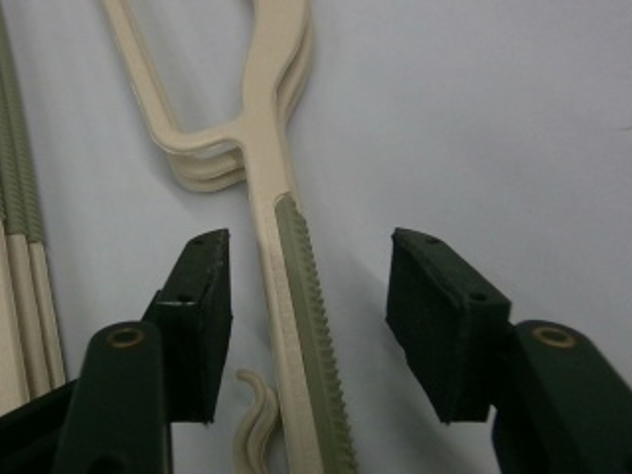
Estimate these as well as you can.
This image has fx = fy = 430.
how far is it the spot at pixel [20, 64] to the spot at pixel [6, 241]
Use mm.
Around 81 millimeters.

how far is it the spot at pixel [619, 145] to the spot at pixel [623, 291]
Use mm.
Around 49 millimeters.

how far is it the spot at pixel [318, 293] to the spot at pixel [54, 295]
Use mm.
Around 76 millimeters.

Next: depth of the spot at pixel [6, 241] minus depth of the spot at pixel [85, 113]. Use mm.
-28 millimeters.

